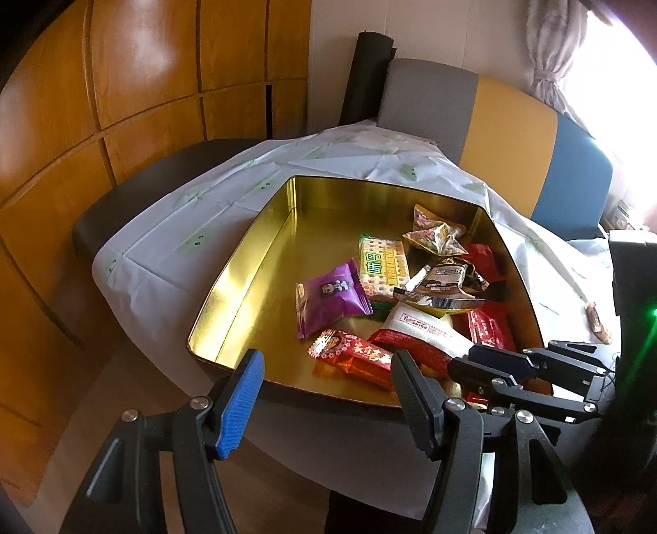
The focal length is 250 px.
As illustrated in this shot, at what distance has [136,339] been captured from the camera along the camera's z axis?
0.216 metres

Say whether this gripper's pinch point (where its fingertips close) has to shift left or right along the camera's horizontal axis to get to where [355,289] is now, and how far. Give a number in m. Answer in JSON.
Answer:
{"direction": "right", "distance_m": 0.024}

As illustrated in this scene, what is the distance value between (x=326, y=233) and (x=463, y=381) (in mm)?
229

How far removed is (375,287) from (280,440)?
0.496ft

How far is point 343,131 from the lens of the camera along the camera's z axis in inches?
27.40

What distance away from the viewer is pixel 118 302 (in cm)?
23.5

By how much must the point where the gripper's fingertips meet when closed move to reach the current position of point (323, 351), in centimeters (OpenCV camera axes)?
(-0.1, 1.3, 5.3)

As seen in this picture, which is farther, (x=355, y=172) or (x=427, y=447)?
(x=355, y=172)

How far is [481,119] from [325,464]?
109.6cm

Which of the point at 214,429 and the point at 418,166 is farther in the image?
the point at 418,166

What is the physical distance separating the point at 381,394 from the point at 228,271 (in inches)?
6.15

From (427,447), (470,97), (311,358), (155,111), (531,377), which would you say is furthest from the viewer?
(470,97)

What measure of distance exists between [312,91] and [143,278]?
4.554 feet

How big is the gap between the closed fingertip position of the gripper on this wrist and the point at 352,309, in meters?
0.071

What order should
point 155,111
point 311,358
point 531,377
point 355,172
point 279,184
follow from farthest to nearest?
1. point 155,111
2. point 355,172
3. point 279,184
4. point 311,358
5. point 531,377

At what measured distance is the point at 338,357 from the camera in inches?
7.04

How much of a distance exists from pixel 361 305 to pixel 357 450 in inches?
4.40

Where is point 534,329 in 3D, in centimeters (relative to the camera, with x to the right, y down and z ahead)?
(18.4, 3.8, 16.3)

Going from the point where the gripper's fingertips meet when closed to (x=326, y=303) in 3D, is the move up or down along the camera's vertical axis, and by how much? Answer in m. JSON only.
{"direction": "up", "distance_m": 0.022}

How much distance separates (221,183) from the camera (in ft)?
1.333

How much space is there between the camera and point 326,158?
0.476 meters

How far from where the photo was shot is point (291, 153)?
19.92 inches

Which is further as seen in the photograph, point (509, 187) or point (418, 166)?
point (509, 187)

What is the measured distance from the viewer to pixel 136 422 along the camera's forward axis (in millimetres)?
57

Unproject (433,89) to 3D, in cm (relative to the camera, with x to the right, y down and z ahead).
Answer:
(42.0, -76.9, 69.0)

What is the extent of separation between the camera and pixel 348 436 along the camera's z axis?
0.159 meters

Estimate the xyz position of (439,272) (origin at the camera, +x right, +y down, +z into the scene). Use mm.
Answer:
(106, -13, 218)
